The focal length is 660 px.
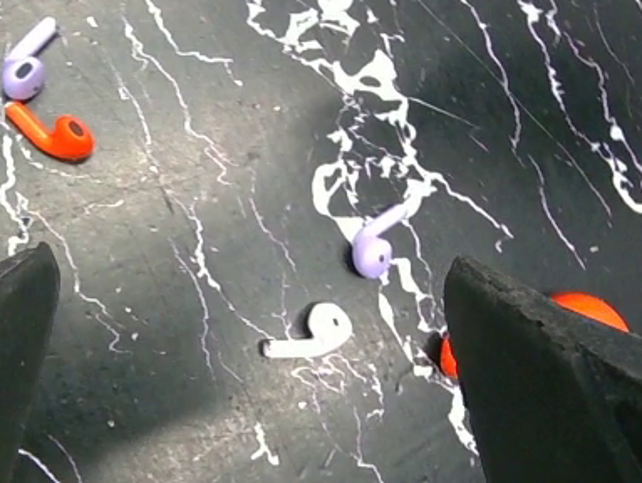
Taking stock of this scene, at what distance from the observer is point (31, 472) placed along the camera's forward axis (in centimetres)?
20.9

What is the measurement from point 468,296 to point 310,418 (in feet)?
0.419

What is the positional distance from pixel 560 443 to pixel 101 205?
0.172 metres

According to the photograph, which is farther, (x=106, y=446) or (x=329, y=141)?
(x=329, y=141)

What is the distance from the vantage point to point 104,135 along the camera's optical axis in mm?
226

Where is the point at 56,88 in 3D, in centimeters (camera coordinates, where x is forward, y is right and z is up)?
(22.1, -9.4, 5.4)

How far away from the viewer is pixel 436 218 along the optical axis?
27.4 centimetres

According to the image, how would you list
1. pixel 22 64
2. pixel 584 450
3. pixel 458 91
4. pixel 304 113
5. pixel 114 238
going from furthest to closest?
pixel 458 91
pixel 304 113
pixel 114 238
pixel 22 64
pixel 584 450

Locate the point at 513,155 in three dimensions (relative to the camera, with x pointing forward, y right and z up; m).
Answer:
(0.292, 0.083, 0.038)

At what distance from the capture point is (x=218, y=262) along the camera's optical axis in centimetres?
23.8

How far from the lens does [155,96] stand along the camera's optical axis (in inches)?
9.23

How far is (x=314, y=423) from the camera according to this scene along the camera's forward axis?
0.809 feet

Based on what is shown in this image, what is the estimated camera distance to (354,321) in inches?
10.10

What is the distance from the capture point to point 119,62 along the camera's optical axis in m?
0.230

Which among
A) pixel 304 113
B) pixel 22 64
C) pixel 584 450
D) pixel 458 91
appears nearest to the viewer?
pixel 584 450

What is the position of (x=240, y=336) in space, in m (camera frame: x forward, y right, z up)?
(0.239, -0.029, -0.034)

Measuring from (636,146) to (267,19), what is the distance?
18.5cm

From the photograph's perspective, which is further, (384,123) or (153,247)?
(384,123)

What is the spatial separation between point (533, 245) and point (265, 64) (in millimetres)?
137

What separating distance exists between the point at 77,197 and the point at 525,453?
168mm

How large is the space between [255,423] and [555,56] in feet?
0.689

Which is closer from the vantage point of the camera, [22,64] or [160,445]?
[22,64]

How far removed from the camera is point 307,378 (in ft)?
0.811
